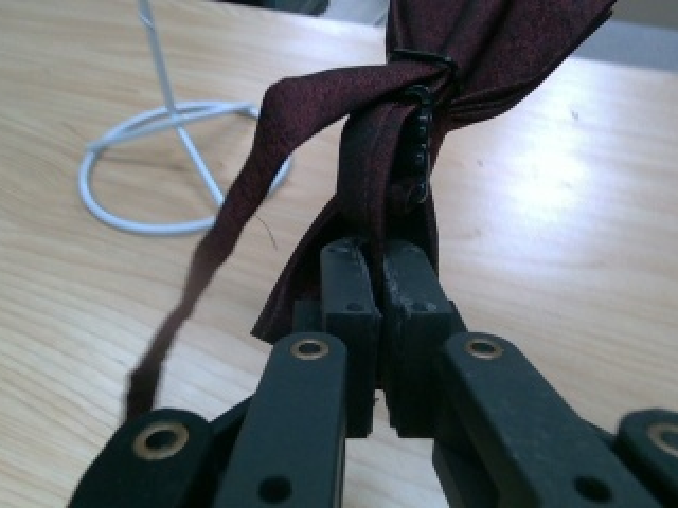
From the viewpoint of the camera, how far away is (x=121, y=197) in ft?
0.915

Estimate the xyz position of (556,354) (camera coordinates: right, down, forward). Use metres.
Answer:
(0.098, 0.046, 0.210)

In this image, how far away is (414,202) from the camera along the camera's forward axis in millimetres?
108

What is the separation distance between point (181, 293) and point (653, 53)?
2230mm

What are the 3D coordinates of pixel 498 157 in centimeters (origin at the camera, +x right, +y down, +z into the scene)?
(10.5, -6.4, 30.5)

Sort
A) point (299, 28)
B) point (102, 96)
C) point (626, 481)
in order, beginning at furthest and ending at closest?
point (299, 28), point (102, 96), point (626, 481)

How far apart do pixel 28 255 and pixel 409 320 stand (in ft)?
0.821

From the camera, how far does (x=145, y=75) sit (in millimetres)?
381

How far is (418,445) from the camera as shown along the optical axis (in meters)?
0.183

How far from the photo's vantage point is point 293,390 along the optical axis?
62mm

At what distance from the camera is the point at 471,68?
0.351ft

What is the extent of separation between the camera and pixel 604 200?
0.278 m

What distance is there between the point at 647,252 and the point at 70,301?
0.303 metres

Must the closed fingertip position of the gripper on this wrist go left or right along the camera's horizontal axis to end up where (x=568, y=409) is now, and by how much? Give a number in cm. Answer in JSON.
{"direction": "right", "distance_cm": 2.2}

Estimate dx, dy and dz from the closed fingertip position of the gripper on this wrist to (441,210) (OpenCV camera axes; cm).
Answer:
(5.3, -3.2, 15.9)

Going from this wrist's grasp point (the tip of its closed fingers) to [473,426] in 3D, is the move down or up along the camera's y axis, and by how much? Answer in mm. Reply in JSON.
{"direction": "down", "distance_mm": 17}

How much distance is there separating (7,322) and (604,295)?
0.967ft

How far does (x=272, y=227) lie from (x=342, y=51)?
220 millimetres

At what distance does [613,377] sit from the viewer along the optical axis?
20.3 cm

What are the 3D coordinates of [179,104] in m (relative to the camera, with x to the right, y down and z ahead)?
(-0.120, -0.112, 0.343)

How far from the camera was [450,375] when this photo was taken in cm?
7.0

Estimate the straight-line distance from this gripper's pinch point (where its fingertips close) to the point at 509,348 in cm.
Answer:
4.5

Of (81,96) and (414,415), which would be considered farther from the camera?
(81,96)

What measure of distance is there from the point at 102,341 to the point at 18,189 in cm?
14.3

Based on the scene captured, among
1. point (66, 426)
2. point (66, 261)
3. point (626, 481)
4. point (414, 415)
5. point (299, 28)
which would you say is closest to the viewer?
point (626, 481)

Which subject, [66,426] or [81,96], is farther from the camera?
[81,96]

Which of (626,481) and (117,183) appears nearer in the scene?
(626,481)
